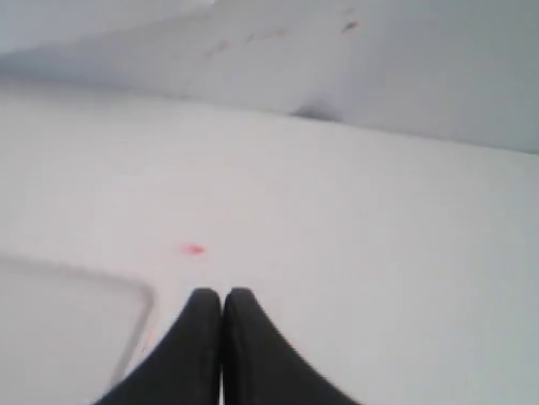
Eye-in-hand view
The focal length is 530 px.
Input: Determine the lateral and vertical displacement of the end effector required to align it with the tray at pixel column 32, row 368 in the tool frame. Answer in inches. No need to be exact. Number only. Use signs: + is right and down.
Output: [-5, 8]
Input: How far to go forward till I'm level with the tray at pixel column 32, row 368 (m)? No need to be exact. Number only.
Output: 0.25
